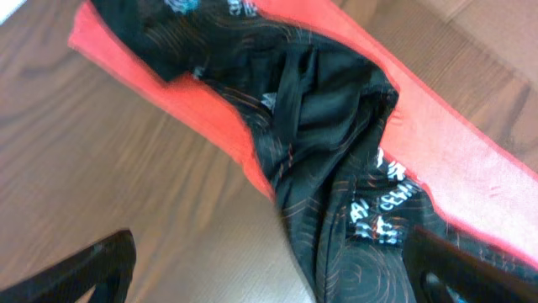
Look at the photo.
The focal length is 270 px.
What is the fingertip distance to the black fabric seen at (x=313, y=96)?
About 229 millimeters.
